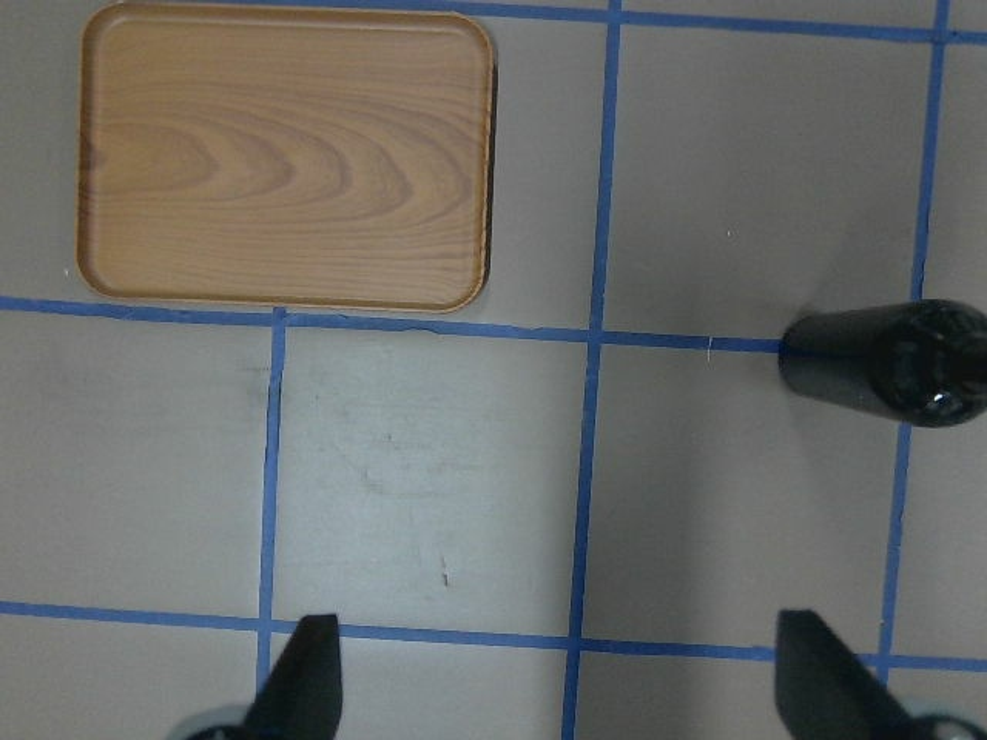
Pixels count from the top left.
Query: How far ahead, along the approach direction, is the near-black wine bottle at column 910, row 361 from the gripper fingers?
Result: 8.8 in or so.
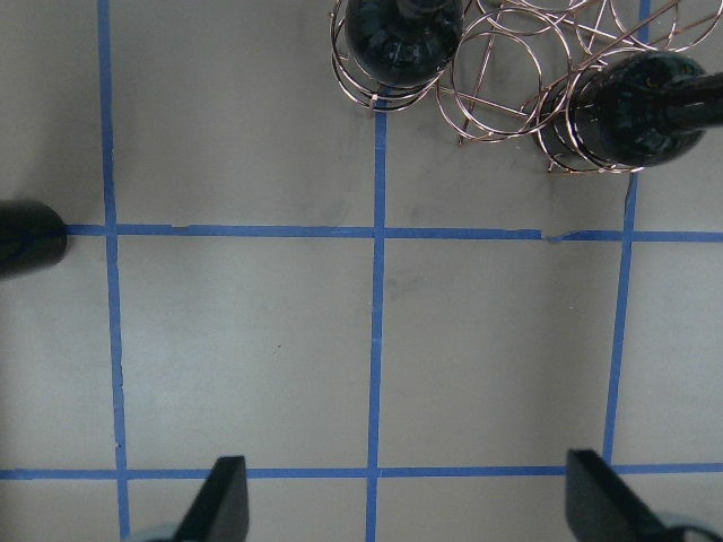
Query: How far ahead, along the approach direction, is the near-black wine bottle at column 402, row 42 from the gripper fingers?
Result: 5.9 in or so.
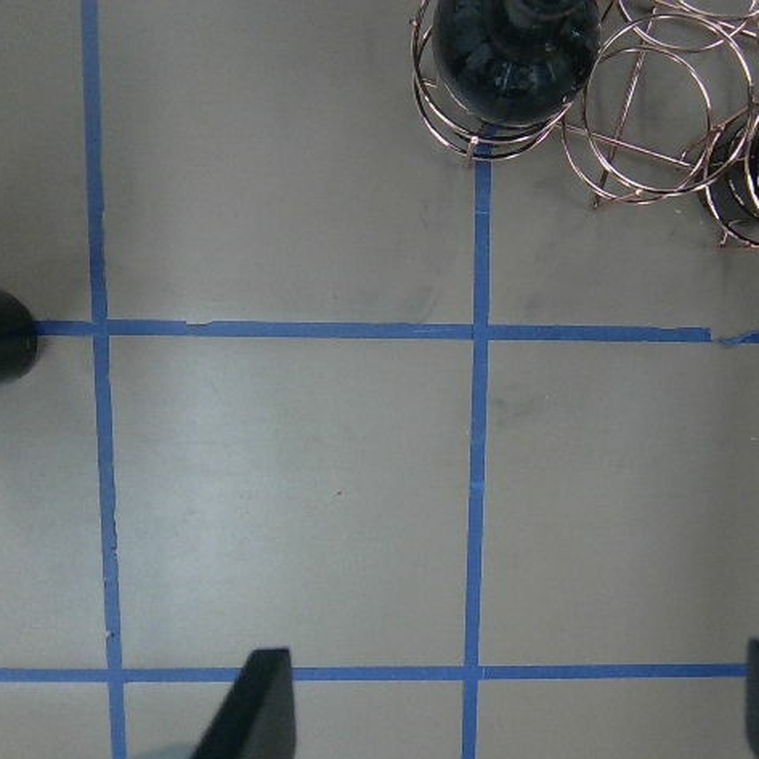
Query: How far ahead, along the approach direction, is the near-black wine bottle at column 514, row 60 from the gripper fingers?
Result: 5.9 in or so.
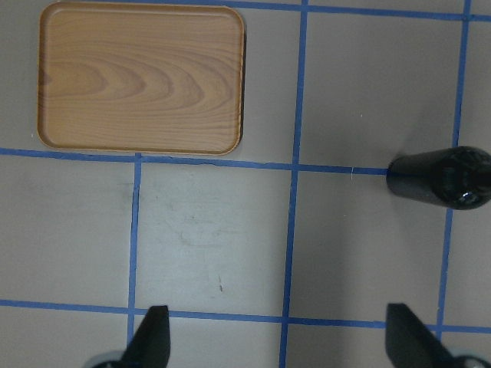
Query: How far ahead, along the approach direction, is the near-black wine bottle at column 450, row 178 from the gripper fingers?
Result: 8.8 in or so.
